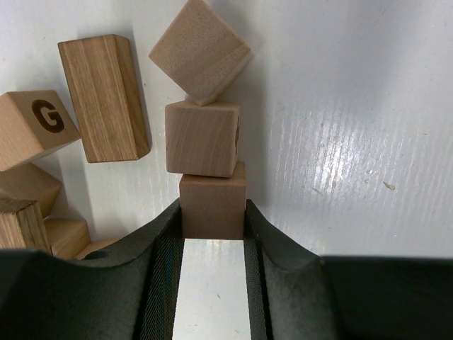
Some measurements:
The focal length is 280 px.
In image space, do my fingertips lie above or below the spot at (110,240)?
Above

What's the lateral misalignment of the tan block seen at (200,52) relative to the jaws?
Left 0.004m

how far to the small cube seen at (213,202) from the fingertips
~0.023m

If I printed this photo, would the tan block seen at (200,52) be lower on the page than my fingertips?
No

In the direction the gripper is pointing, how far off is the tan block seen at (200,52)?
~0.023m

